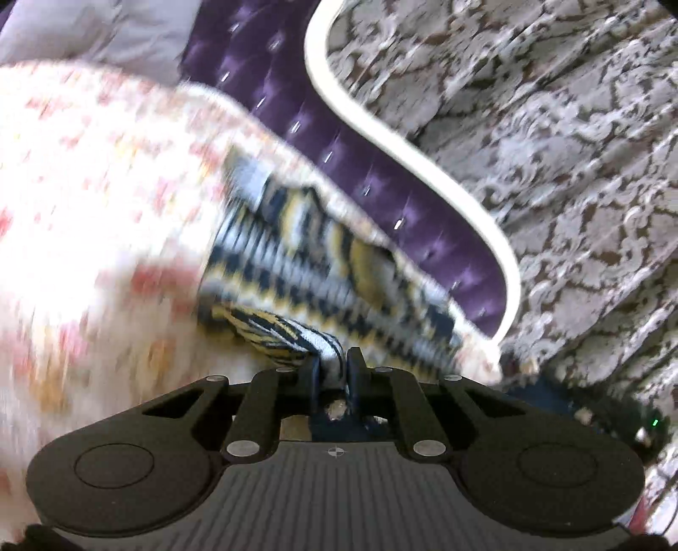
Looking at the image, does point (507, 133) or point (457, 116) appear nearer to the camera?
point (507, 133)

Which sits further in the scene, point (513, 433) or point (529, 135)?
point (529, 135)

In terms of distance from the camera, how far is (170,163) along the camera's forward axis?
0.270 m

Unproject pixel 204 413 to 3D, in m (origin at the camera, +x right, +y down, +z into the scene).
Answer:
(-0.034, 0.033, 0.071)

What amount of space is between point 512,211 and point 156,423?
769 mm

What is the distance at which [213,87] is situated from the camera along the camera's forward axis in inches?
20.04

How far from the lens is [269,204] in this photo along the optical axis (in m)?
0.323

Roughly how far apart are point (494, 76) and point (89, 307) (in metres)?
0.761

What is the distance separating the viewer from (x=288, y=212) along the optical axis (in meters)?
0.348

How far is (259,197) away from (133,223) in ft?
0.467

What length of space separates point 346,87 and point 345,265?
435 millimetres

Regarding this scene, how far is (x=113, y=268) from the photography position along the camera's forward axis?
0.175m

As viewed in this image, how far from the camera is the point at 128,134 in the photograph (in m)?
0.245

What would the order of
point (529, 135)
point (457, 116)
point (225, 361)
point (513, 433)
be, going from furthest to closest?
1. point (457, 116)
2. point (529, 135)
3. point (225, 361)
4. point (513, 433)

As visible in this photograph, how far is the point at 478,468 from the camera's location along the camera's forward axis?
0.167 feet

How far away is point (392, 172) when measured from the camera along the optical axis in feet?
1.904

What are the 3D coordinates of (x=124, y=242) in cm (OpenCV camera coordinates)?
(-15.2, -3.0, 18.9)

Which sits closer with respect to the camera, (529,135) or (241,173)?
(241,173)

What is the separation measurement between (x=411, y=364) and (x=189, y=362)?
9.71 inches

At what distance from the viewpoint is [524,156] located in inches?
20.25

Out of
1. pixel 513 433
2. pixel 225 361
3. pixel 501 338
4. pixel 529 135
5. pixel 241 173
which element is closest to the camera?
pixel 513 433

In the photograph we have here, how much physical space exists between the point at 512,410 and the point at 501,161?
0.620m

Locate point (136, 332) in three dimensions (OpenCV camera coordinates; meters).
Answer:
(-0.126, 0.030, 0.169)
